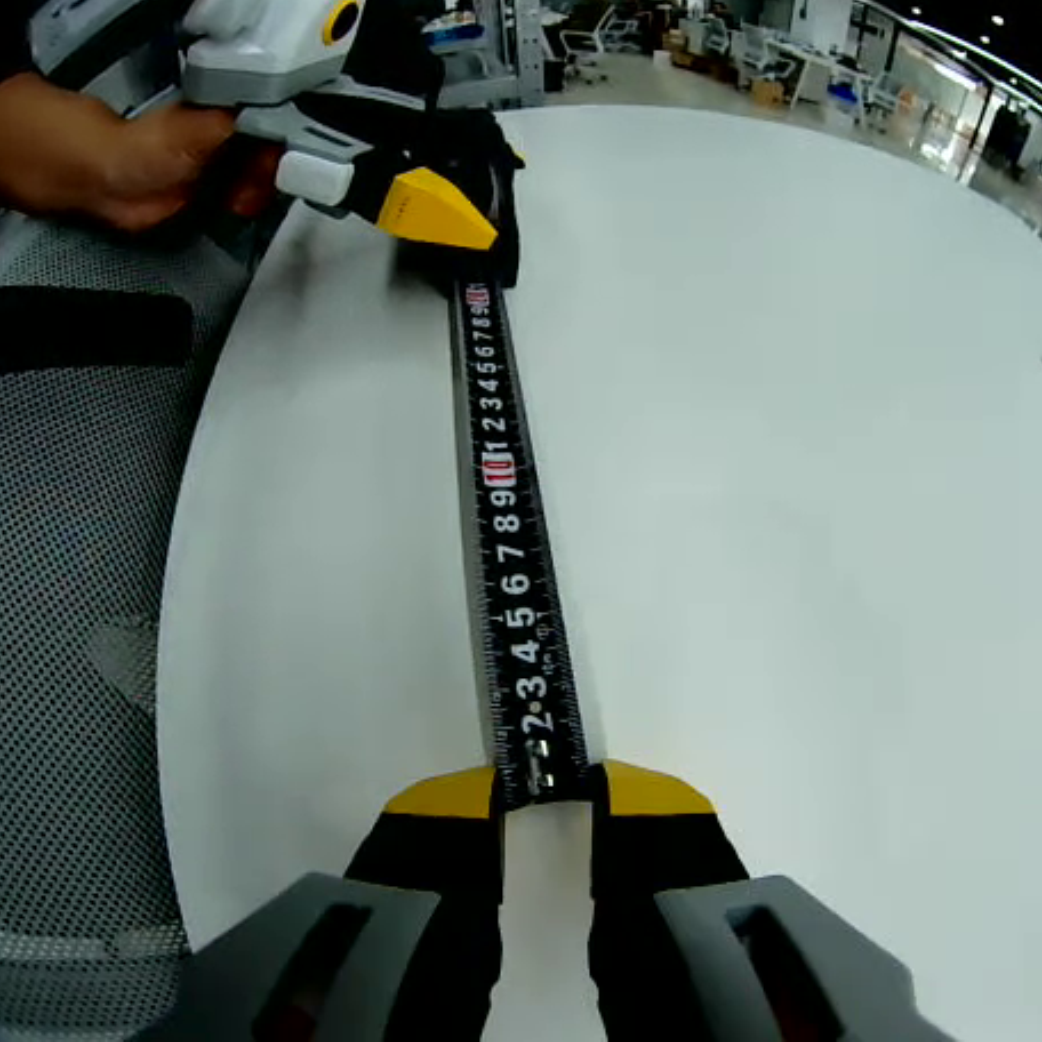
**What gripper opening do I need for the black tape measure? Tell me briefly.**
2.1cm

